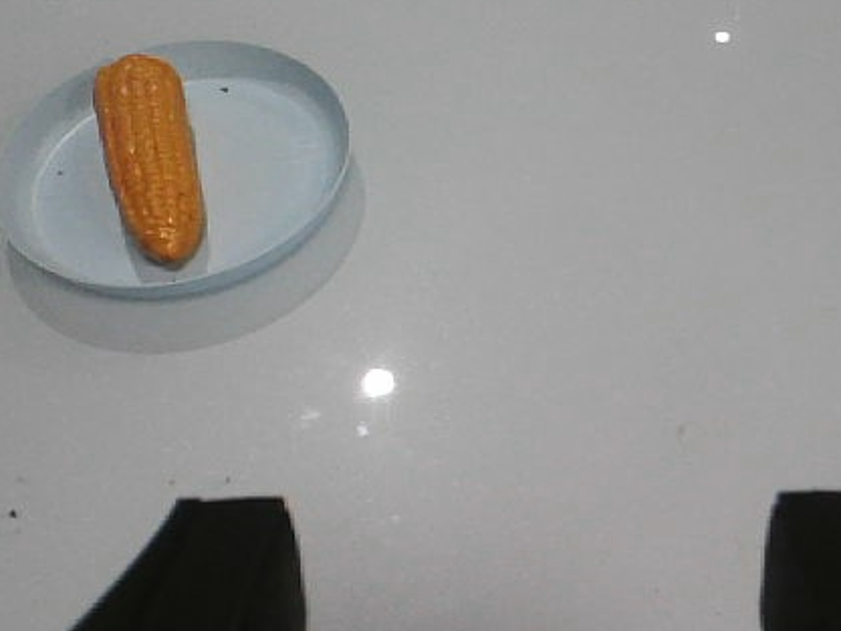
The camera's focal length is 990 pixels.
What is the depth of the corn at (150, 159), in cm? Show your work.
Physical size ≈ 4.2 cm
Edges: (106, 169), (193, 151)
Size in pixels = √((193 - 106)² + (169 - 151)²) = 89 px
Distance from the camera = focal length · physical size / size in pixels = 990 · 4.2 / 89 = 46.7 cm
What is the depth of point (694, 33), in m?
0.610
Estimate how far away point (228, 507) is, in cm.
10.8
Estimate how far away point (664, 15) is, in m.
0.620
